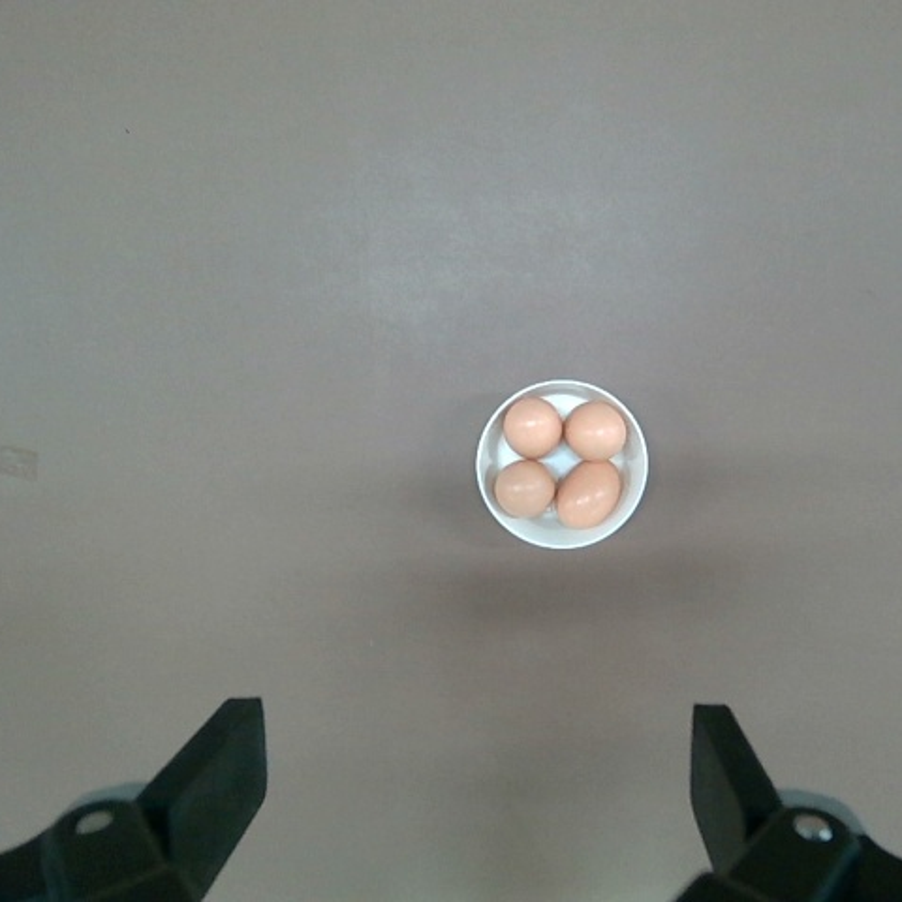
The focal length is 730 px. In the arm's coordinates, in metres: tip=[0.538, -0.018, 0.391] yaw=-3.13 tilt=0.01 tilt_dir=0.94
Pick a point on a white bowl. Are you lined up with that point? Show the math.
White bowl: pixel (489, 472)
Going straight down, the gripper lands at: (515, 478)
Gap right in the picture ≈ -0.020 m
Gap up in the picture ≈ 0.001 m
Picture right, in the arm's axes = (cos(yaw), sin(yaw)) = (cos(-3.13), sin(-3.13)) = (-1.000, -0.012)
Picture up, in the arm's axes = (-sin(yaw), cos(yaw)) = (0.012, -1.000)
Move = gap right * picture right + gap up * picture up = -0.020 * (-1.000, -0.012) + 0.001 * (0.012, -1.000) = (0.020, -0.001) m
New position = tip + move = (0.538, -0.018) + (0.020, -0.001) = (0.558, -0.019) m
Distance to move = sqrt(0.020^2 + (-0.001)^2) = 0.02002 m
Lined up (within 0.02 m)? 0.02002 >= 0.02, so no
